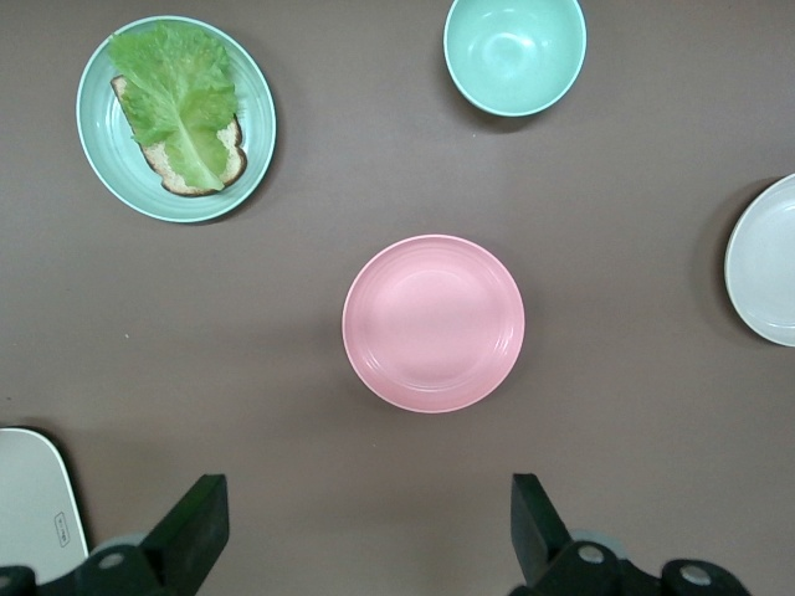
Q1. do i go right to grab the pink plate at (434, 323)? True or false?
A1. true

Q2. Along the gripper's pointing direction, how far is the fingertip plane from the pink plate at (434, 323), in centimeters? Tell me briefly.
A2. 38.1 centimetres.

